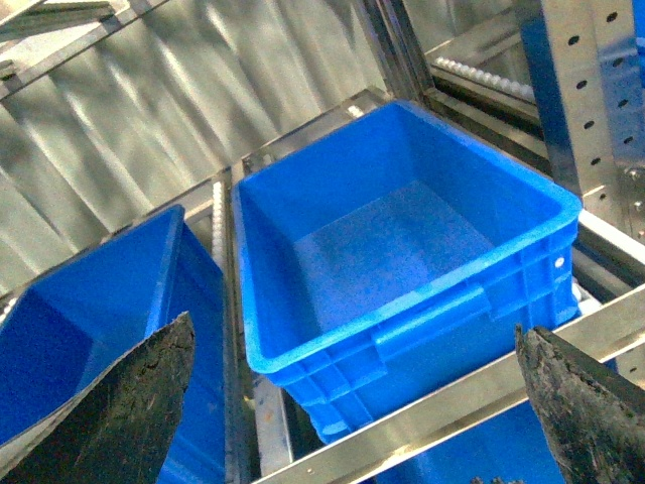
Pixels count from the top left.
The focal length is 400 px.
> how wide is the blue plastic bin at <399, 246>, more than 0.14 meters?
yep
